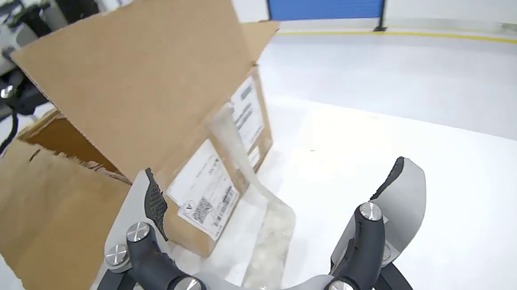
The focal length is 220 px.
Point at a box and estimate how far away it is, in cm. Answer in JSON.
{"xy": [141, 77], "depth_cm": 18.1}
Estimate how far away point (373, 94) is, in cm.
154.5
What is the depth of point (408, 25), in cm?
219.3
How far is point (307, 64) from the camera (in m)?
2.051
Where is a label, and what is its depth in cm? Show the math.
Location: (204, 192)
Edges: (187, 221), (225, 169)
Apparent size = sqrt((225 - 187)^2 + (221 - 169)^2) = 64 px
Real size: about 7.8 cm
Depth = focal length * real size / apparent size = 220 * 7.8 / 64 = 26.8 cm
